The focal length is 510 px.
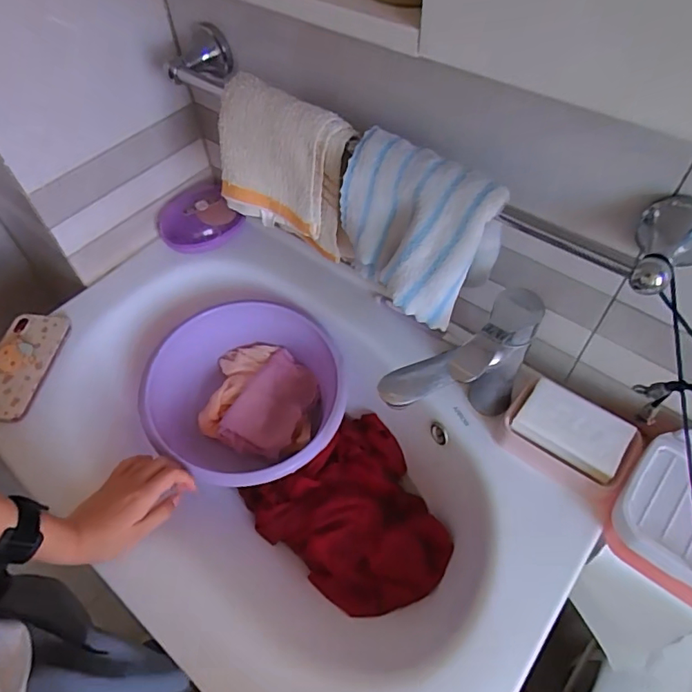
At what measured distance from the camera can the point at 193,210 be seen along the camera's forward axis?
74.2cm

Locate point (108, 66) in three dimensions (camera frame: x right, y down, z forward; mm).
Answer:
(-261, -306, 558)

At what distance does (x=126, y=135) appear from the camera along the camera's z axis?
648 mm

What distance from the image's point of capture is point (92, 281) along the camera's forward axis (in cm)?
72.7

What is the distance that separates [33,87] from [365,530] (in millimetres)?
591

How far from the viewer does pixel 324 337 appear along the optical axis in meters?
0.696

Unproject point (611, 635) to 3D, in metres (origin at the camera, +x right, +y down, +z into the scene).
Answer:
(0.413, 0.450, 0.791)

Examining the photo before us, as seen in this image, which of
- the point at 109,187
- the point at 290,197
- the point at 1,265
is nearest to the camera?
the point at 290,197

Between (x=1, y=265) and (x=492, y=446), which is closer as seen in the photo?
(x=492, y=446)

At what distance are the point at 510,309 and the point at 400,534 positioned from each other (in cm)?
29.3

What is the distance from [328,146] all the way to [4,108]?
13.48 inches

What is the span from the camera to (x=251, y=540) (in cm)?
62.1

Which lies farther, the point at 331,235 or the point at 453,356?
the point at 331,235

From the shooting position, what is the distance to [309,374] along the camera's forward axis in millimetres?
735

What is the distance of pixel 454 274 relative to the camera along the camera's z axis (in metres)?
0.438

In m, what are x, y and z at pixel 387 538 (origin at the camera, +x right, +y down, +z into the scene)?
(0.048, 0.222, 0.586)

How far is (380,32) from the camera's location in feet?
1.009

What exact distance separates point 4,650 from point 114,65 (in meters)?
0.574

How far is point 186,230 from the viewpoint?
2.406 feet

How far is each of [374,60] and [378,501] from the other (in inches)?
19.23

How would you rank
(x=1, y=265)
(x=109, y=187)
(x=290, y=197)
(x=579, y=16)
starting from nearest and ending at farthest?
(x=579, y=16)
(x=290, y=197)
(x=109, y=187)
(x=1, y=265)

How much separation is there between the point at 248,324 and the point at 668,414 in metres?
0.518

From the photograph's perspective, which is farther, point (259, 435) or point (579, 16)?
point (259, 435)
